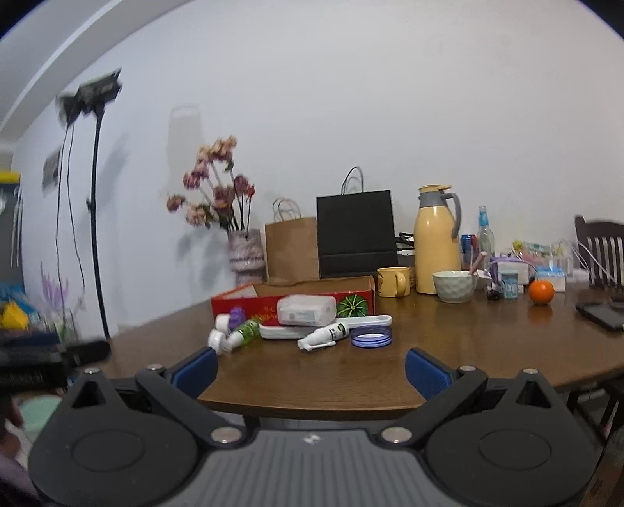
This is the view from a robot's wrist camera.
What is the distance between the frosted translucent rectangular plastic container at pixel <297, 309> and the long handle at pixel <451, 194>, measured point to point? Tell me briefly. Just about 55.0 centimetres.
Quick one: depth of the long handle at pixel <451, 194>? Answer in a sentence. Its depth is about 70.9 centimetres.
